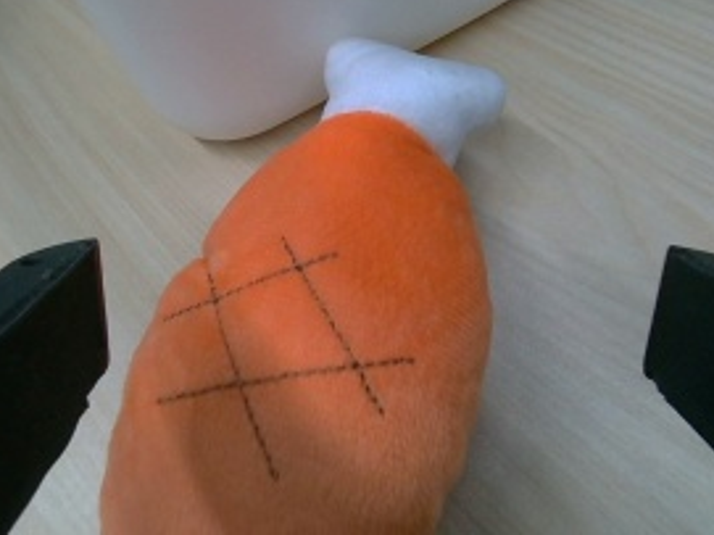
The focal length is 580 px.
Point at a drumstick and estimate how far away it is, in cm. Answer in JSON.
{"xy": [328, 325], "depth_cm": 10.5}
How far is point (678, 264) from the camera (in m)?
0.082
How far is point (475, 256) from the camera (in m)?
0.122
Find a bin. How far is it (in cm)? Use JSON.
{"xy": [288, 9], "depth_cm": 15.9}
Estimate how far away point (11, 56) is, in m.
0.259
